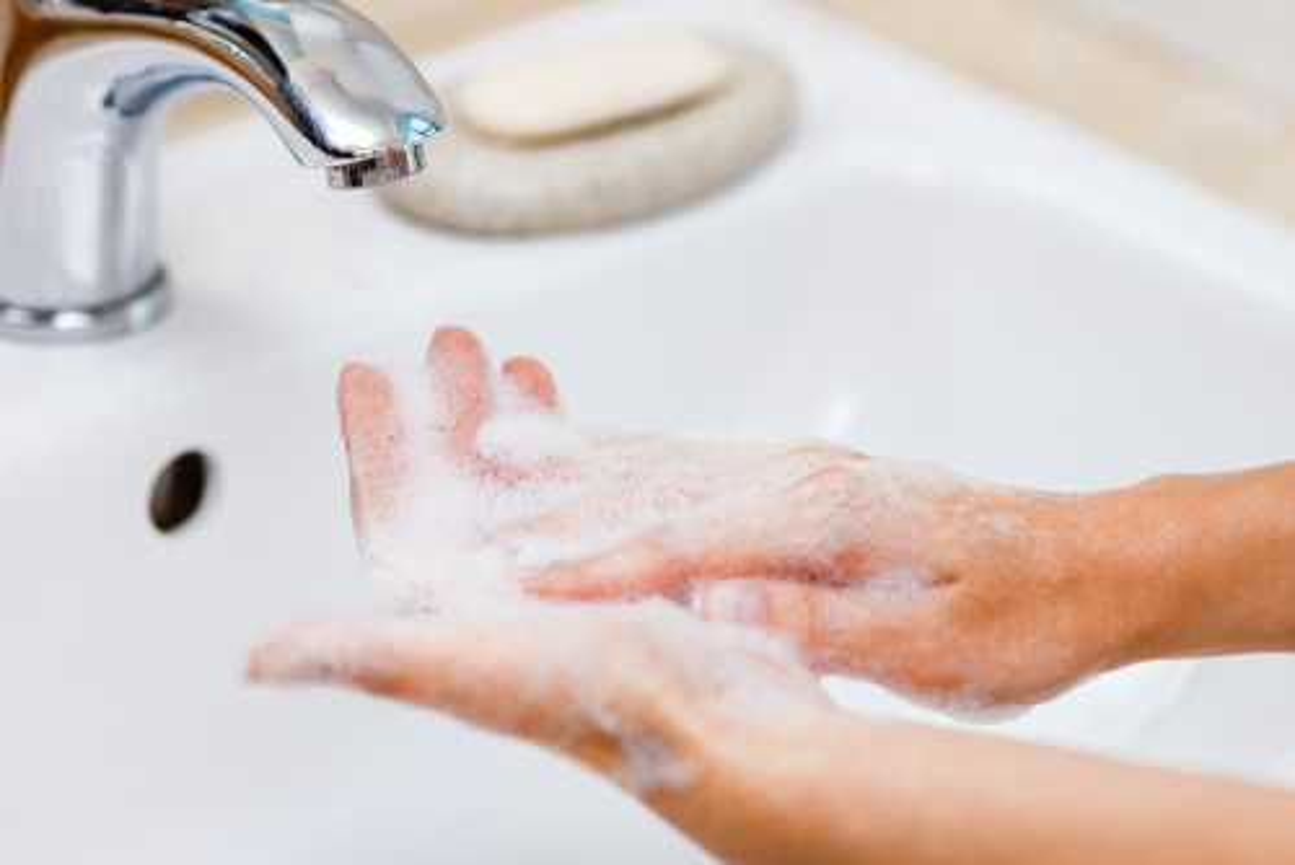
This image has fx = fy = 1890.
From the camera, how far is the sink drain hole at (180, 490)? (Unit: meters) 0.513
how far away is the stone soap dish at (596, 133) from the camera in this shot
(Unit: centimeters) 58.4
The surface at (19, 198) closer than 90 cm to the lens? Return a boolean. True
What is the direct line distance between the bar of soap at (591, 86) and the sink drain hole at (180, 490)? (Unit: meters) 0.178
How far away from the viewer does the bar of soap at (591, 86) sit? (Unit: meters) 0.582
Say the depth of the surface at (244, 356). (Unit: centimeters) 51.9
